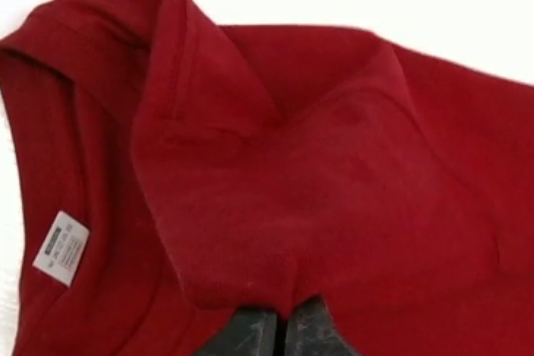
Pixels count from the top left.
Operator: Measure the width of the small white label from the image.
Robot: Just about 1.6 centimeters.
Operator: Tell me how far into the scene the small white label sits, measured from the camera.
Robot: The camera is 23.8 centimeters from the small white label.
Operator: dist the small white label at [63, 248] to the red cloth at [503, 240]?
Robot: Estimated: 19.9 centimeters.
Operator: Give the depth of the red cloth relative to the camera.
Robot: The camera is 27.5 centimeters from the red cloth.
Operator: What's the physical length of the small white label?
Robot: It's 2.4 centimeters long.
